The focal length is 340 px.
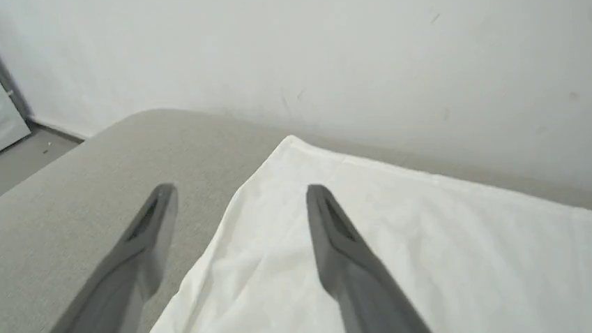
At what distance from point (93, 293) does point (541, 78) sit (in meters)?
0.475

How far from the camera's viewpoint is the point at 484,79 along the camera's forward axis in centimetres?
43.4

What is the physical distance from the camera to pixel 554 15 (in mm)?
364

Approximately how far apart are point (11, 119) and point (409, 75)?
180.1 centimetres

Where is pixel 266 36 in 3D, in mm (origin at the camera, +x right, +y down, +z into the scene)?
(-49, -211, 545)

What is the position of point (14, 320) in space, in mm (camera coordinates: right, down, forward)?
(-252, 140, 273)

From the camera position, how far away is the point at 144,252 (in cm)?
7.6

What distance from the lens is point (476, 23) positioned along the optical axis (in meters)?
0.400

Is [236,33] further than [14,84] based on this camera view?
No

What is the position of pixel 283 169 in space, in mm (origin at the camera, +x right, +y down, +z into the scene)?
(-16, 4, 392)

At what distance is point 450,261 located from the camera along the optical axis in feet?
0.927

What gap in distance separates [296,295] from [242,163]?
0.194m

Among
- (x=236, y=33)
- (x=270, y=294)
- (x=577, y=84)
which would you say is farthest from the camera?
(x=236, y=33)

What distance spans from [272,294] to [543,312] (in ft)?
0.590

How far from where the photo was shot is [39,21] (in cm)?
90.7

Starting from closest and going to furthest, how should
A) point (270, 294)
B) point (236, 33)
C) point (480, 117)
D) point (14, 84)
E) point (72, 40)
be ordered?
point (270, 294), point (480, 117), point (236, 33), point (72, 40), point (14, 84)

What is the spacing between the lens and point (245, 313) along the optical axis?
0.827 ft

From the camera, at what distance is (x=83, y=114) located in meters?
1.138

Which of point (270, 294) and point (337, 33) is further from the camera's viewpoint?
point (337, 33)

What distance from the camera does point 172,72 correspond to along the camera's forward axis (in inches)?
28.87

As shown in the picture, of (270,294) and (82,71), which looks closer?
(270,294)

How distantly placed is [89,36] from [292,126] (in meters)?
0.623

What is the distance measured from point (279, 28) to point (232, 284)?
400 millimetres
